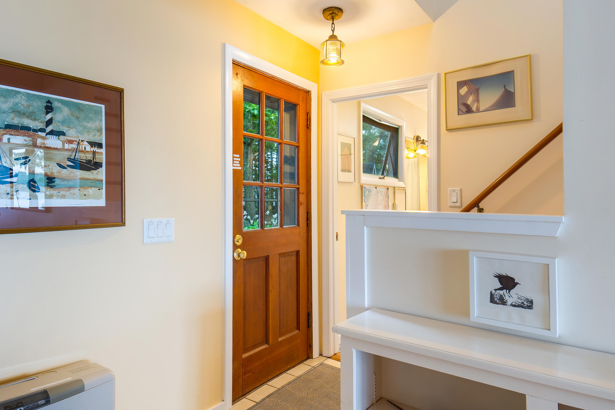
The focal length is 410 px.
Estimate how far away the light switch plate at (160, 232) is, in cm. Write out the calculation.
Endpoints: (143, 230), (174, 230)
Physical size: about 14.7 cm
Apparent size = 174 - 143 = 31 px
Depth = focal length * physical size / apparent size = 410 * 14.7 / 31 = 194.4 cm
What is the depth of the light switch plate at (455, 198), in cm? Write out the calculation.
Endpoints: (454, 188), (454, 206)
Physical size: about 12.1 cm
Apparent size = 206 - 188 = 18 px
Depth = focal length * physical size / apparent size = 410 * 12.1 / 18 = 275.6 cm
